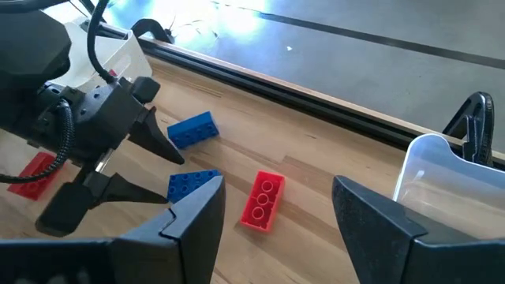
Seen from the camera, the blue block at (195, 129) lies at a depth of 35 centimetres.
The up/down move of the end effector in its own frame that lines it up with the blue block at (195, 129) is 5 centimetres down.
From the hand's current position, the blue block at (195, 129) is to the left.
